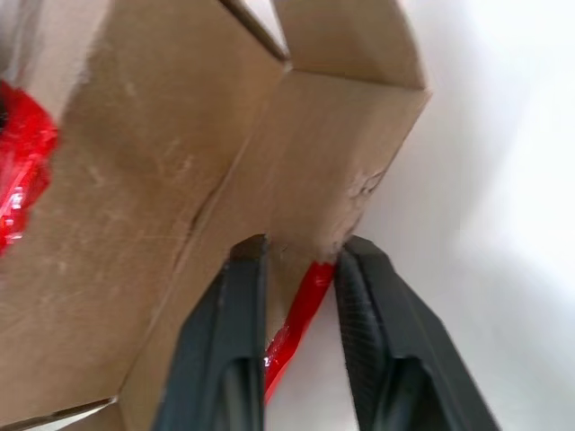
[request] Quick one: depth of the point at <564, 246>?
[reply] In camera coordinates, the point at <564, 246> has a depth of 8.2 centimeters.
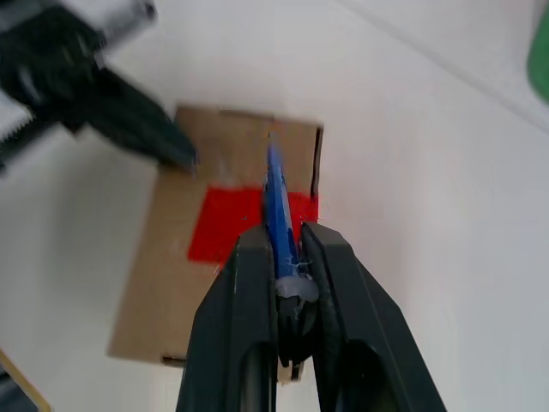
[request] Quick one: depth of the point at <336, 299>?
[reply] In camera coordinates, the point at <336, 299> has a depth of 6.2 centimeters.
